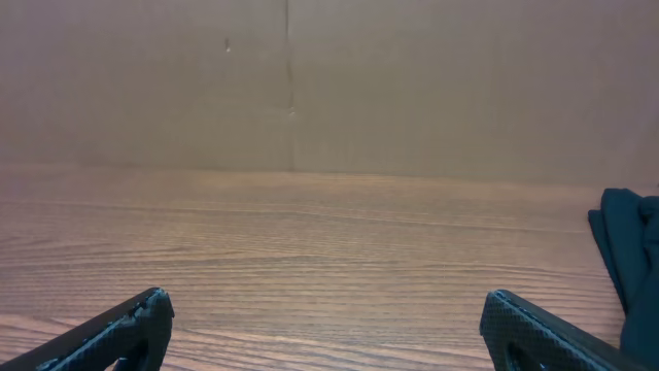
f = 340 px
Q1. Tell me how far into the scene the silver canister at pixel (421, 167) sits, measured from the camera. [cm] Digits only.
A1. not in the image

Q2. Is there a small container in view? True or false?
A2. false

Q3. Give me the depth of the brown wall at pixel (310, 82). [cm] Digits only.
A3. 56.8

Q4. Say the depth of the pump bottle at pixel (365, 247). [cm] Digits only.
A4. not found

